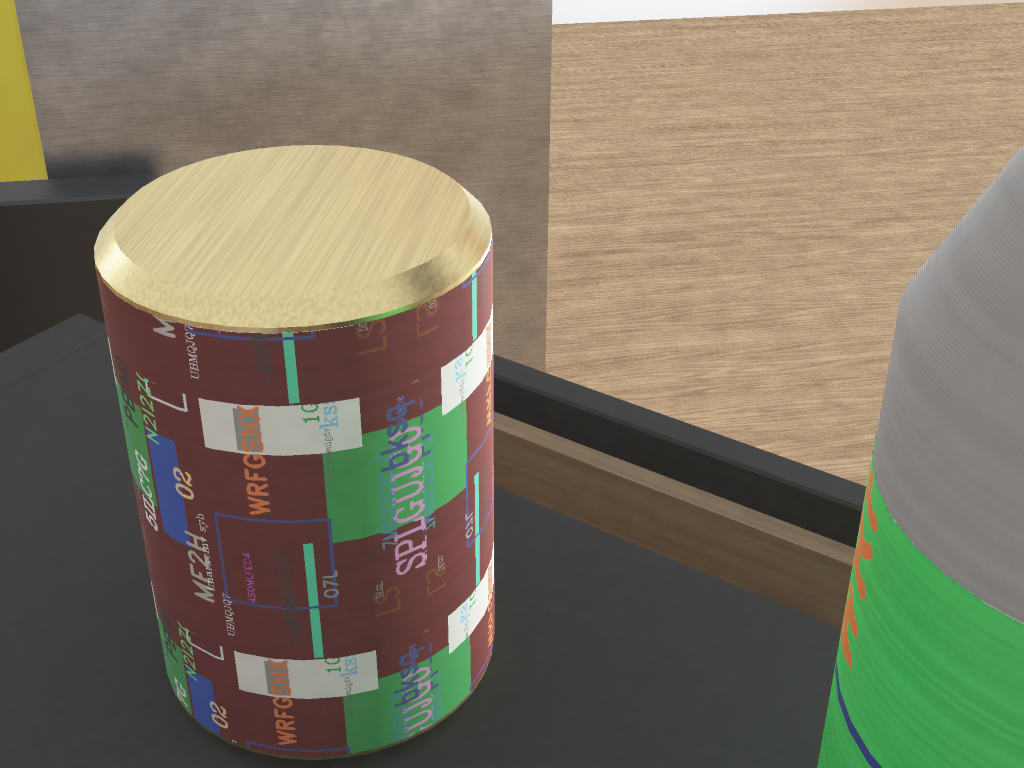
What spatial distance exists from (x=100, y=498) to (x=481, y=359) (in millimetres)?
151

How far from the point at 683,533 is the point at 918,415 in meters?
0.275

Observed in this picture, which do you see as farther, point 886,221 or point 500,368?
point 886,221

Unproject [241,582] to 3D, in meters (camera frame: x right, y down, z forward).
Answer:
(-0.051, 0.037, 0.256)

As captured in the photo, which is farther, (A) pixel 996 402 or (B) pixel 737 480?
(B) pixel 737 480

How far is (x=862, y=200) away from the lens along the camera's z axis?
3.523 m

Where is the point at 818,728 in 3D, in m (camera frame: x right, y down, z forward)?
(0.066, 0.074, 0.293)

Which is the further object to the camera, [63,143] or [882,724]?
[63,143]

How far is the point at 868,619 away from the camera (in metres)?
0.170

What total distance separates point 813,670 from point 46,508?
0.200 meters

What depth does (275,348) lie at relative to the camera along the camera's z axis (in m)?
0.228

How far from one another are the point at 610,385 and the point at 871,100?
1874 millimetres

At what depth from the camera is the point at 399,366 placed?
237 millimetres

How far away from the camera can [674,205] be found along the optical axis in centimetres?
349.3

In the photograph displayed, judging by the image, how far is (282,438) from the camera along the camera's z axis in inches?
9.34

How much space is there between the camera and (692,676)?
12.05 inches

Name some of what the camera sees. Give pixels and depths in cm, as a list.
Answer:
- can (310,439): 23.8 cm

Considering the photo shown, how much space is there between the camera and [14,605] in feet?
1.068
